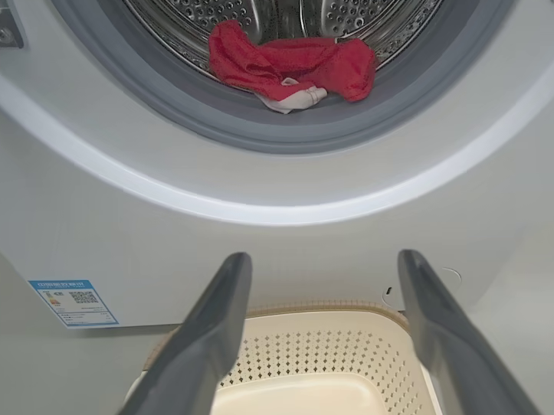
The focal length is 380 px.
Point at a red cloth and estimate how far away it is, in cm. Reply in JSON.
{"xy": [328, 64], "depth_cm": 34.6}
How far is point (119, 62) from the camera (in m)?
0.256
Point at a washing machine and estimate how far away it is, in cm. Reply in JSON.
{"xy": [41, 129], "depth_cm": 26.8}
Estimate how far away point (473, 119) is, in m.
0.318
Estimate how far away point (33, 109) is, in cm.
26.4
